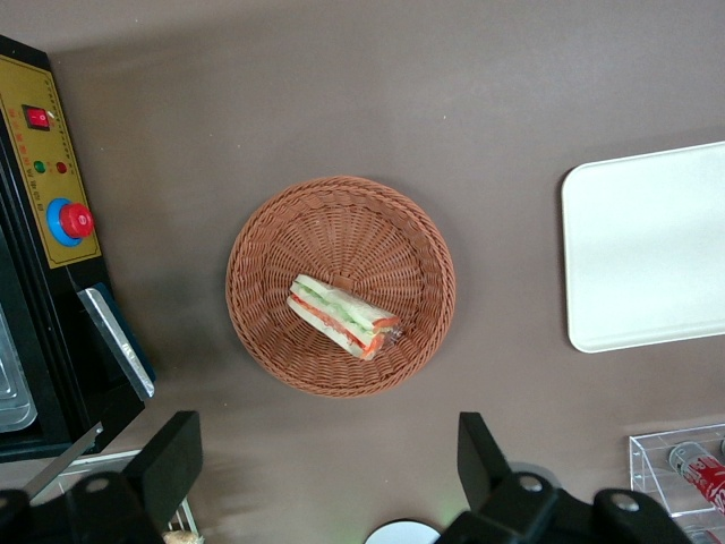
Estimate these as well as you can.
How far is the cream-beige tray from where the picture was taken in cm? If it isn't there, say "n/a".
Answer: 58.9cm, roughly.
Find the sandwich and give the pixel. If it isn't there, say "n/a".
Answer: (341, 316)
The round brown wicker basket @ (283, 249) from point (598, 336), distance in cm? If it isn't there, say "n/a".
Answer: roughly 45.9cm
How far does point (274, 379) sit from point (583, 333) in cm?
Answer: roughly 45.3cm
